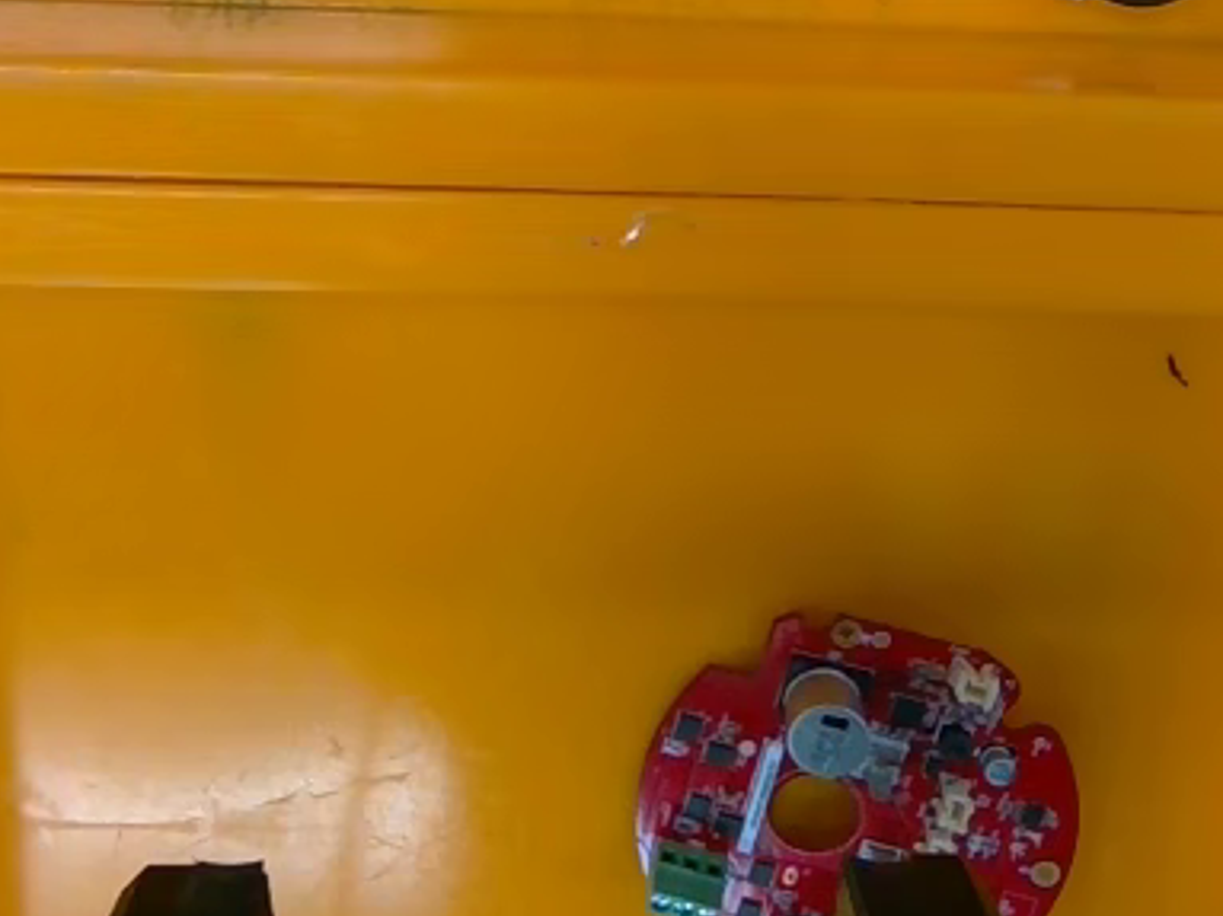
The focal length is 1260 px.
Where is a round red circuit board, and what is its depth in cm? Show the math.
Position in the image: (905, 745)
Opposite edges: (640, 814), (1064, 756)
Size in the image = √((1064 − 640)² + (814 − 756)²) = 428 px
Real size ≈ 8.9 cm
Depth = focal length × real size / size in the image = 1260 × 8.9 / 428 = 26.2 cm
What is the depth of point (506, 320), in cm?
24.2
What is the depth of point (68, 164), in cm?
16.7
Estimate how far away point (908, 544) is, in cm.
25.8
